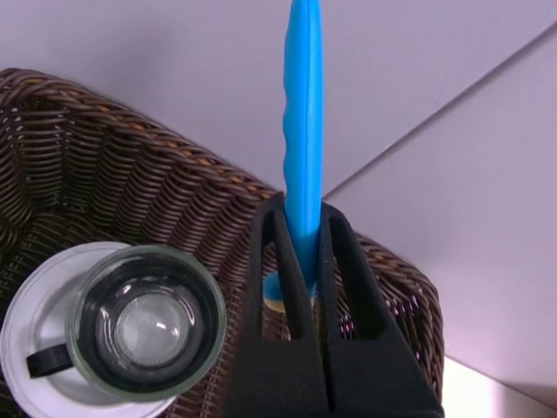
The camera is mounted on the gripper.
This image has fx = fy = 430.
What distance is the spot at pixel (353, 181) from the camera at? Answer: roughly 23.8 centimetres
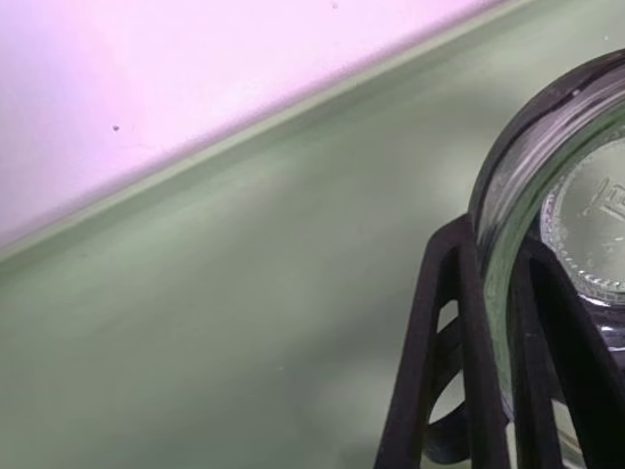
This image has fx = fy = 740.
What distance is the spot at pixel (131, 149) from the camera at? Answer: roughly 20.2 centimetres
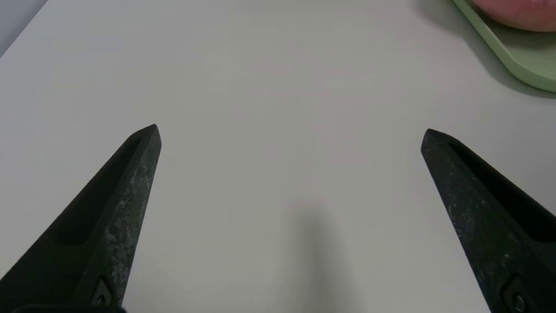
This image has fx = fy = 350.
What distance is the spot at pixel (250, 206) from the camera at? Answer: roughly 19.6 centimetres
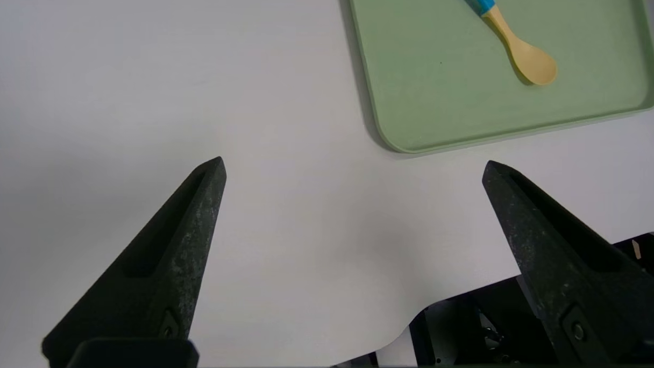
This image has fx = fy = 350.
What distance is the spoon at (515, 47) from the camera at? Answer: roughly 36.6 centimetres
